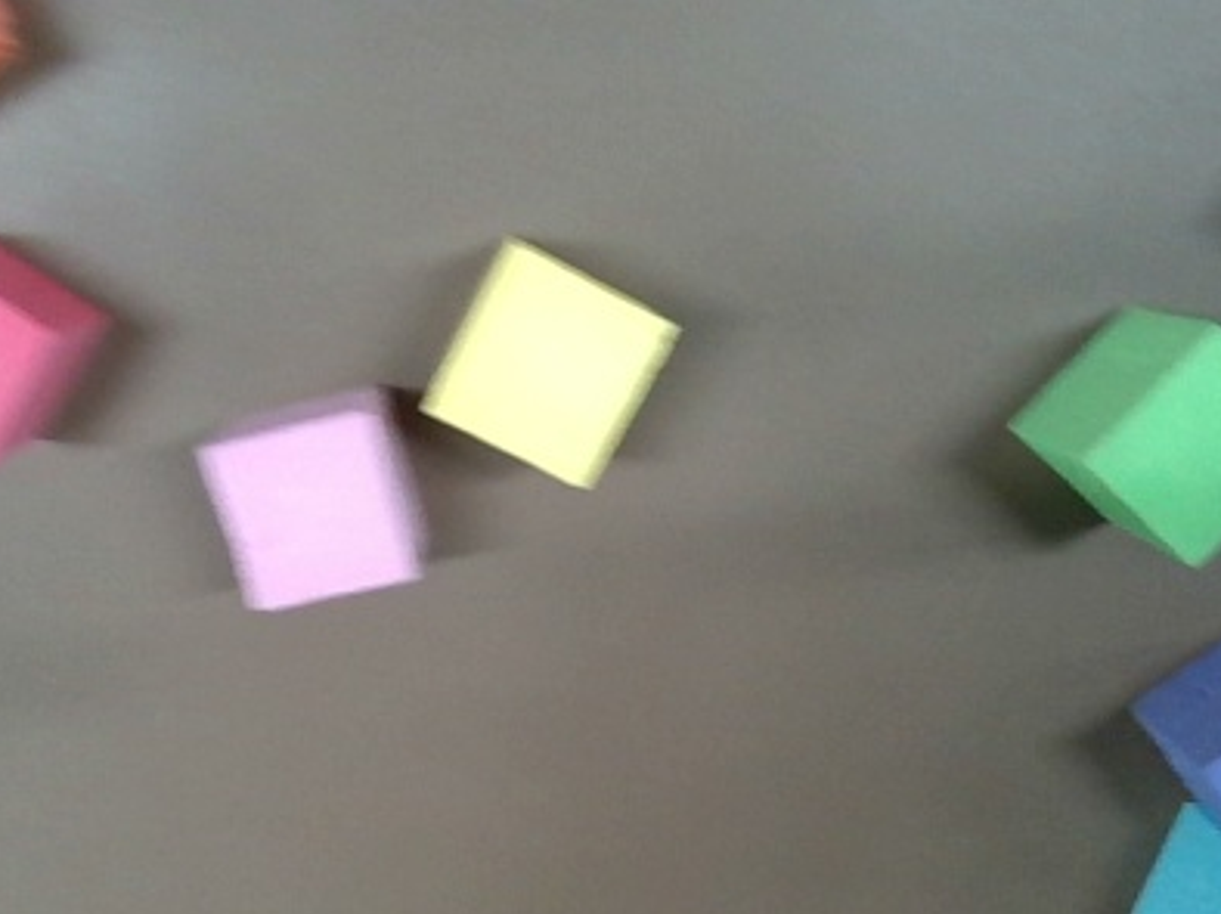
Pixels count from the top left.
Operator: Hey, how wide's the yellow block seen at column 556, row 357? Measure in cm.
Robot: About 6.5 centimetres.
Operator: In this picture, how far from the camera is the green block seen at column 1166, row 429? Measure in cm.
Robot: About 40.2 centimetres.
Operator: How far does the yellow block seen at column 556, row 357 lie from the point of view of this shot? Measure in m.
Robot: About 0.405 metres.
